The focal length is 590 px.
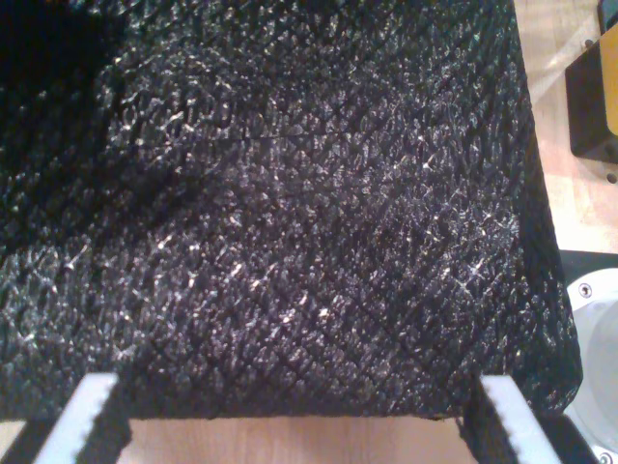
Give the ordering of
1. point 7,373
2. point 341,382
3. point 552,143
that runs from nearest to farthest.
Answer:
point 7,373 < point 341,382 < point 552,143

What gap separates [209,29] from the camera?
0.252 meters

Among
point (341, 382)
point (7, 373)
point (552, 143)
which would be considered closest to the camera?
point (7, 373)

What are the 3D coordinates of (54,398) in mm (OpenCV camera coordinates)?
(-85, 54, 198)

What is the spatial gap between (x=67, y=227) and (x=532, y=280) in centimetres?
18.5

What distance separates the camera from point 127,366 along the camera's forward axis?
0.204 metres

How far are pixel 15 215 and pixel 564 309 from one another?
218 millimetres

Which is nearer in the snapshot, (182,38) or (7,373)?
(7,373)

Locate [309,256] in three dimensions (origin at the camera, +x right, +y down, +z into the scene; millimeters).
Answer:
(0, 8, 229)

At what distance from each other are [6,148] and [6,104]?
1.8 cm

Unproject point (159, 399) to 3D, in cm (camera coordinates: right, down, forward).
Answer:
(-5.2, 5.6, 20.4)

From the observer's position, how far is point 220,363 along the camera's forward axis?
211 millimetres

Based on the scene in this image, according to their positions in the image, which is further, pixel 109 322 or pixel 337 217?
pixel 337 217

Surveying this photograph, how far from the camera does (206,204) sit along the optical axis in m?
0.226

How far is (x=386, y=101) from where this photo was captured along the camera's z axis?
10.27 inches

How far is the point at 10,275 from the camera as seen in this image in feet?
0.666

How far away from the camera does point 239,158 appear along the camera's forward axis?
23.5 cm

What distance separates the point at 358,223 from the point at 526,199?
0.081 metres

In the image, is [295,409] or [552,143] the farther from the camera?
[552,143]

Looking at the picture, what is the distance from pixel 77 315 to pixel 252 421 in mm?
124

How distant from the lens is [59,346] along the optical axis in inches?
7.92

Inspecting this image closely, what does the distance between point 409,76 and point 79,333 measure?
0.176 metres

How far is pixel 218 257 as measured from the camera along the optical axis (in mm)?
221
